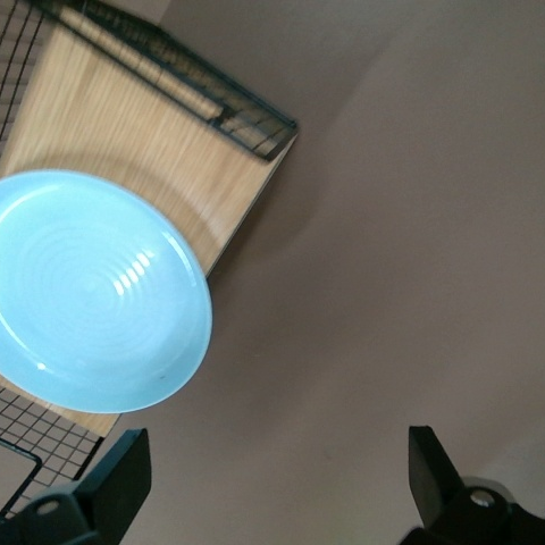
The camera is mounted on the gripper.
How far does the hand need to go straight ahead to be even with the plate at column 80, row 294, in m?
about 0.154 meters

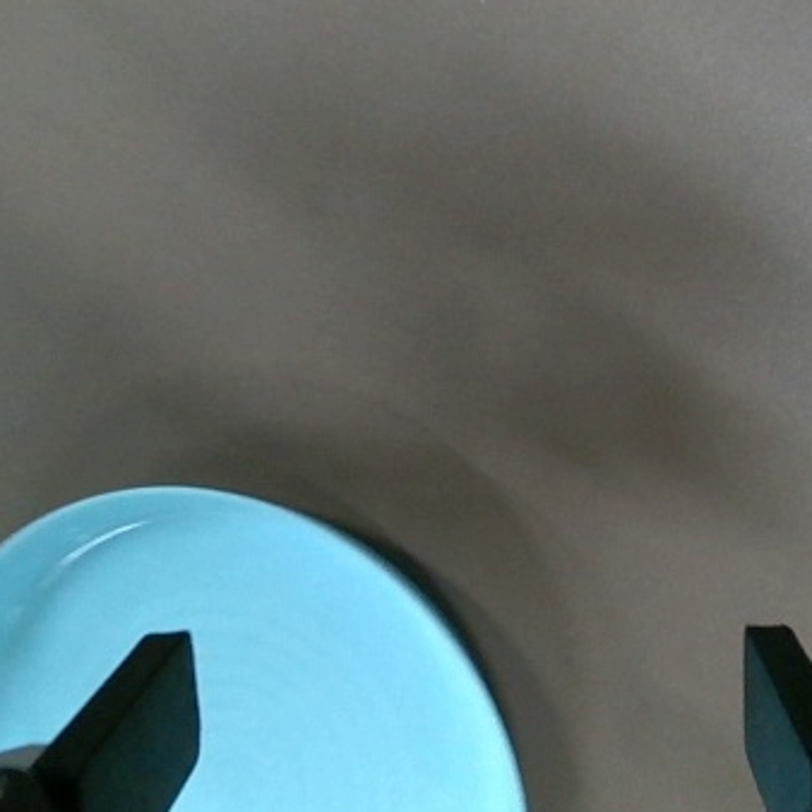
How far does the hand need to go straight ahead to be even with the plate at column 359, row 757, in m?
about 0.081 meters

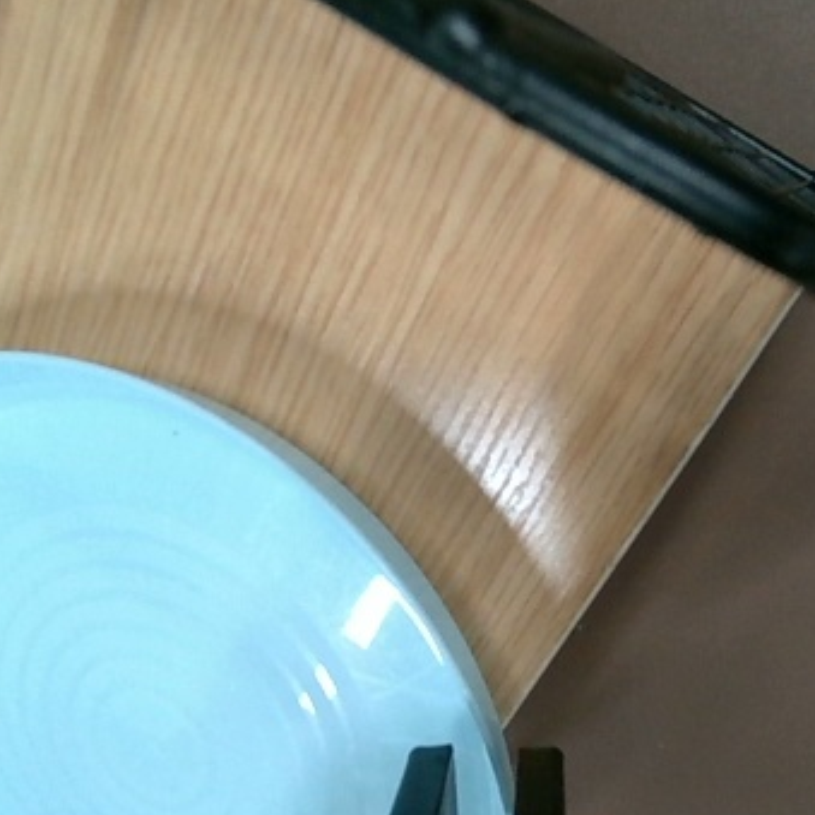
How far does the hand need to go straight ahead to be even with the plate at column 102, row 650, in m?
about 0.037 meters

